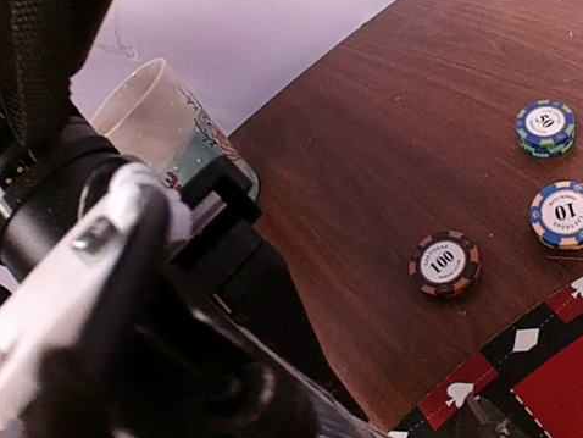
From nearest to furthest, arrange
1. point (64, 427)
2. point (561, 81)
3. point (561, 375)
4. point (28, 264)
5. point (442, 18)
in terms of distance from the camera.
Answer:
point (64, 427), point (28, 264), point (561, 375), point (561, 81), point (442, 18)

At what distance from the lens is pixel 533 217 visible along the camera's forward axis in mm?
192

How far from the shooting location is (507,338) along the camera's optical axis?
0.182 m

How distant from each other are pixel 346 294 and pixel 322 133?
0.163 m

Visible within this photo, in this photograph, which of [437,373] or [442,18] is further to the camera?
[442,18]

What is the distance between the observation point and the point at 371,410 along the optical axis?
0.205 metres

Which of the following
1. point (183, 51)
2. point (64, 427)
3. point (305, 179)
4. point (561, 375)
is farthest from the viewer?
point (183, 51)

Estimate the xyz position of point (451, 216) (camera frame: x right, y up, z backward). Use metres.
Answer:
(0.099, 0.001, -0.243)

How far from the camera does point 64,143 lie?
0.115 metres

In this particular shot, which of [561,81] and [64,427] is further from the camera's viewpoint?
[561,81]

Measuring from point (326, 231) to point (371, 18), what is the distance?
290 millimetres

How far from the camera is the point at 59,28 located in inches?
3.10

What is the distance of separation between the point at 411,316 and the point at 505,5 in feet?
1.031

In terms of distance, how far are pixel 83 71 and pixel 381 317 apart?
41.3cm

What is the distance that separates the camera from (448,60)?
32.6 centimetres

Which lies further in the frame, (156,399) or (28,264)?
(28,264)

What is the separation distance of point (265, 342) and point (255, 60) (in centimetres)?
41.6

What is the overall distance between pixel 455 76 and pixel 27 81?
1.032 feet

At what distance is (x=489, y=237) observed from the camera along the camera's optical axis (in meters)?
0.220

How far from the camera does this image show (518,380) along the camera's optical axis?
0.549 ft

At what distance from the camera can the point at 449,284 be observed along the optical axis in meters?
0.209

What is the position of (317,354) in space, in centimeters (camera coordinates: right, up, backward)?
(0.8, -4.2, -12.3)

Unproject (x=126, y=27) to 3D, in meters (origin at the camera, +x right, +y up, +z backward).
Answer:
(-0.190, 0.210, -0.406)
